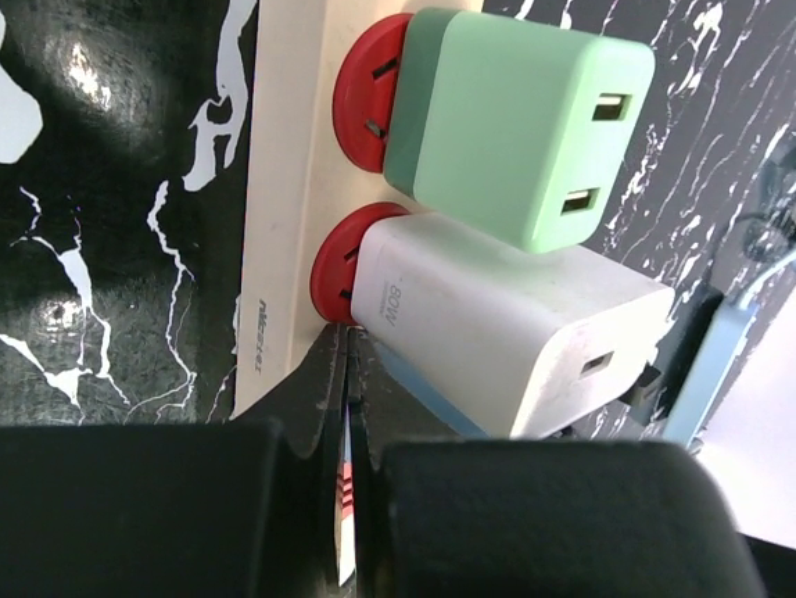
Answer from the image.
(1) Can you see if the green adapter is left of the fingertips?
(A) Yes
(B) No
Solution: (B) No
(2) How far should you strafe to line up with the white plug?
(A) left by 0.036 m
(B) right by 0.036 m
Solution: (B) right by 0.036 m
